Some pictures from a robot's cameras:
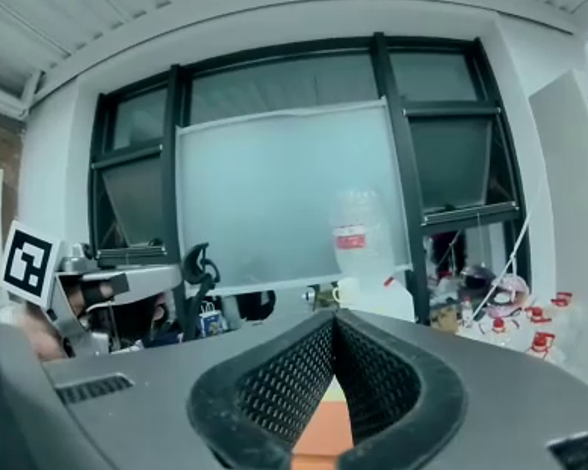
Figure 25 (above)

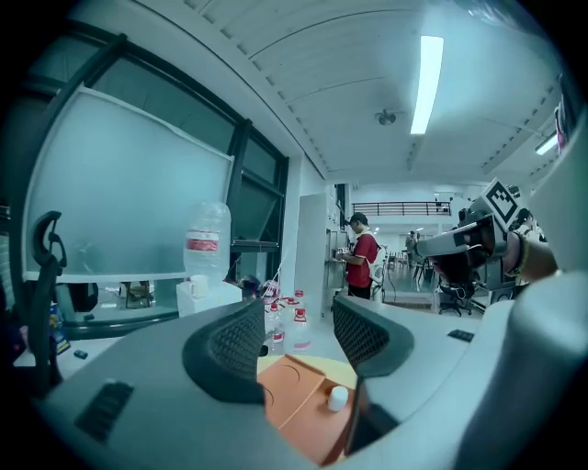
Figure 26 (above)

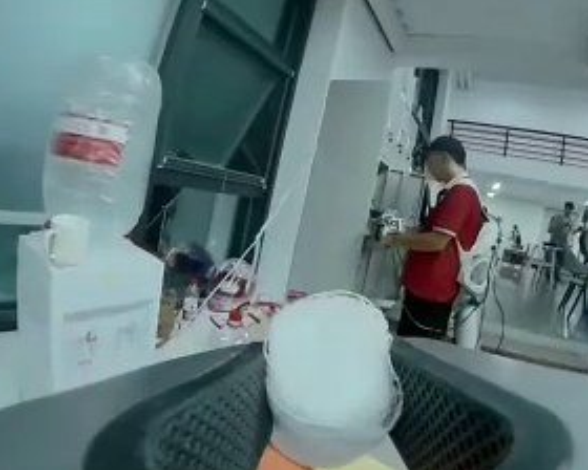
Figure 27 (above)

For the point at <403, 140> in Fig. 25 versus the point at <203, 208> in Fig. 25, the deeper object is the point at <203, 208> in Fig. 25.
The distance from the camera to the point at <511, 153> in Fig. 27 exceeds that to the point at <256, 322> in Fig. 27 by 4.97 meters.
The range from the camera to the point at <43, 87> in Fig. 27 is 0.88 meters.
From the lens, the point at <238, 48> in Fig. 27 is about 1.56 meters away.
